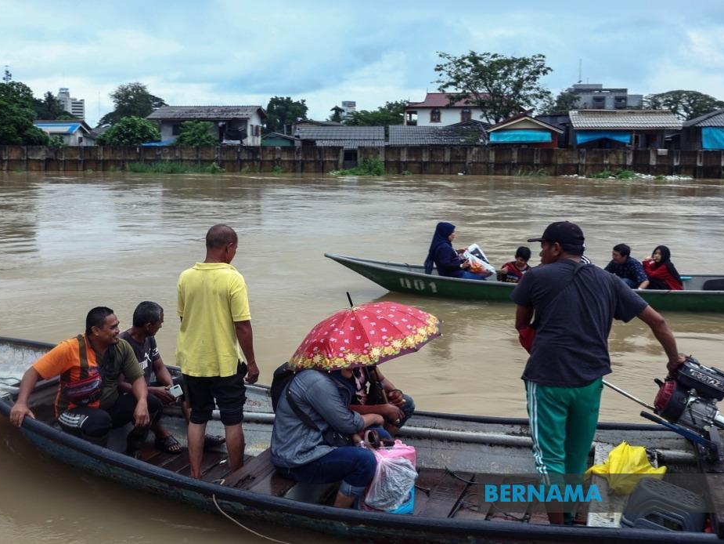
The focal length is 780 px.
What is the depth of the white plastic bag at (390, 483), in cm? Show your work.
Edge pixels: (400, 457), (386, 512)
Physical size ≈ 26.8 cm
Apparent size = √((400 - 386)² + (512 - 457)²) = 57 px
Distance from the camera = focal length · physical size / apparent size = 780 · 26.8 / 57 = 366.7 cm
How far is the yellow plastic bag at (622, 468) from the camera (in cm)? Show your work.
Edge pixels: (620, 442), (660, 477)
Physical size ≈ 26.7 cm
Apparent size = √((660 - 620)² + (477 - 442)²) = 53 px
Distance from the camera = focal length · physical size / apparent size = 780 · 26.7 / 53 = 392.9 cm
